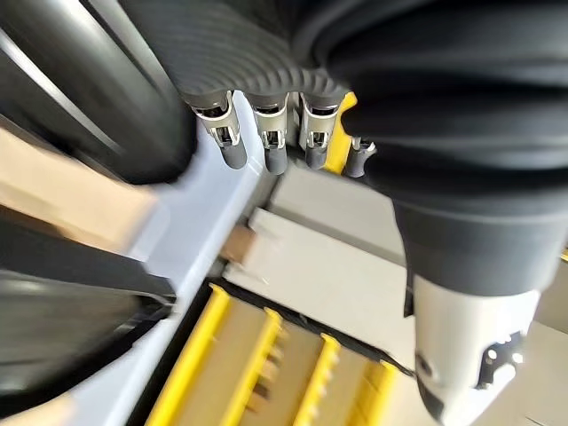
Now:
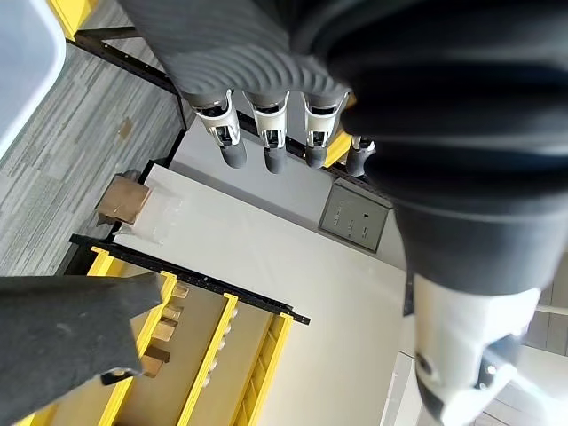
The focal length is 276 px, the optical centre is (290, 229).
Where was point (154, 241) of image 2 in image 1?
[257, 279]
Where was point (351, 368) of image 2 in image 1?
out of view
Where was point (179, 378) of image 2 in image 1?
[280, 418]
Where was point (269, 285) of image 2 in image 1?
[363, 327]
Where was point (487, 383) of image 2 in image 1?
on the gripper
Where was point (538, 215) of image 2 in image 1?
on the gripper
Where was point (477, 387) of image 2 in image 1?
on the gripper
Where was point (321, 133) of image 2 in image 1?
on the gripper
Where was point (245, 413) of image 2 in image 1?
out of view
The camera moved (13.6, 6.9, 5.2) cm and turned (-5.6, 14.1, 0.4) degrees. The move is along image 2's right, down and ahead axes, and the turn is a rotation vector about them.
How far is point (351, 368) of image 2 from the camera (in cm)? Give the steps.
Match in image 1: out of view, so can't triangulate
Estimated depth: about 165.5 cm
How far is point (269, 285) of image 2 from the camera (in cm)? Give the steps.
Match in image 1: (363, 327)
Lens distortion: small
With the camera's turn undone = (363, 327) rotated by (5.6, -14.1, -0.4) degrees = (293, 295)
Disparity in x = 293 - 269 = 24 px
Pixels from centre = 293 - 290 = 3 px
Depth = (focal length * move right - pixels from centre * move ahead) / disparity = (276 * 13.6 - 3 * 5.2) / 24 = (3753.6 - 15.6) / 24 = 3738 / 24 = 155.8 cm
